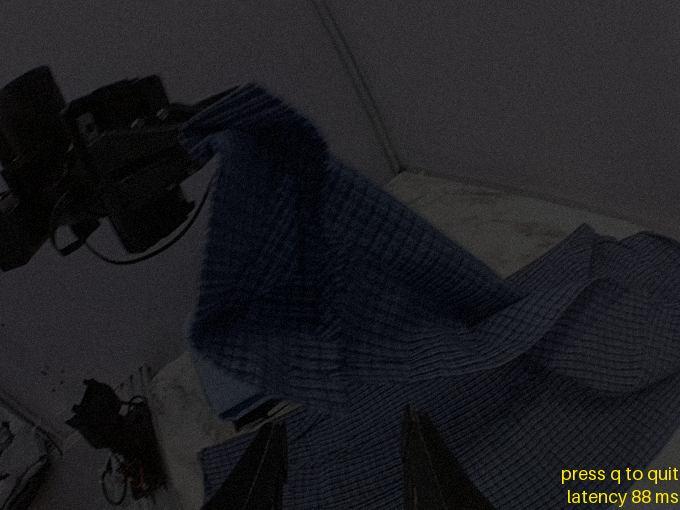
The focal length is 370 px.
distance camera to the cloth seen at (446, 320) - 9.7 in
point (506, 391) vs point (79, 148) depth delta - 5.9 in
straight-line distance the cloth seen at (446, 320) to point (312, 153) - 6.1 in
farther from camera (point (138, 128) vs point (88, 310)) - point (88, 310)
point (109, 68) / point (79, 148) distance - 19.0 in
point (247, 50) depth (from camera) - 24.2 in
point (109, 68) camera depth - 19.6 in
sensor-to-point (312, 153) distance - 6.2 in
